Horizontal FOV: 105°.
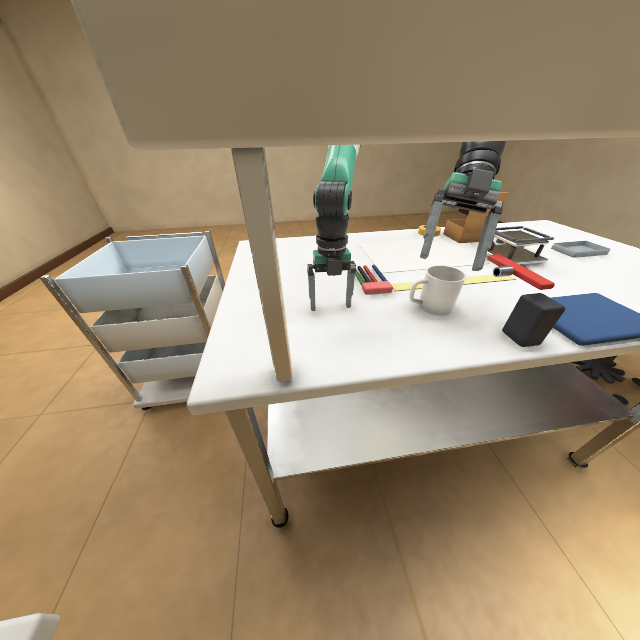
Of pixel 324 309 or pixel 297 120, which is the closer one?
pixel 297 120

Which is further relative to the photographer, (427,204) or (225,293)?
(427,204)

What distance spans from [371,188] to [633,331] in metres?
4.56

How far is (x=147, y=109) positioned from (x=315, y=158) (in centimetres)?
453.7

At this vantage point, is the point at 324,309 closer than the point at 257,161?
No

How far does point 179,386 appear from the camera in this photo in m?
1.43

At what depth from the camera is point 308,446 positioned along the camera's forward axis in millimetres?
848

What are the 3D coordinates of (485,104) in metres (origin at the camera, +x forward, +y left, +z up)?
(0.220, -0.149, 0.194)

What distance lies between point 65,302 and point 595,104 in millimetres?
1468

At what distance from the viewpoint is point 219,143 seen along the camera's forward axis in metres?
0.21

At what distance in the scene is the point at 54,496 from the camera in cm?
108.6

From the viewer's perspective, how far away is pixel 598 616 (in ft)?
2.60

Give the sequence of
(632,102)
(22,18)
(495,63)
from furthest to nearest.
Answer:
(22,18), (632,102), (495,63)

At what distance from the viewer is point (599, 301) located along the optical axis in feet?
1.98

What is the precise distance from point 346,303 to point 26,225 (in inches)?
164.48

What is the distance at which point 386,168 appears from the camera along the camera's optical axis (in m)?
4.24

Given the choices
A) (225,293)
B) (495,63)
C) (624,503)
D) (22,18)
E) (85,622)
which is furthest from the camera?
(22,18)

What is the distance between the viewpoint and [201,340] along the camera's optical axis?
3.926 ft

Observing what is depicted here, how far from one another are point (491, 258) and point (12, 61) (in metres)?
5.38

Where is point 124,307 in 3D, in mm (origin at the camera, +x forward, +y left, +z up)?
(1034, 826, 53)

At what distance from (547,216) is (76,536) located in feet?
16.85

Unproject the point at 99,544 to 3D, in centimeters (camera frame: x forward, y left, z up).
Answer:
(95.4, 86.0, -87.5)

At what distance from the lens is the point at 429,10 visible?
7.13 inches
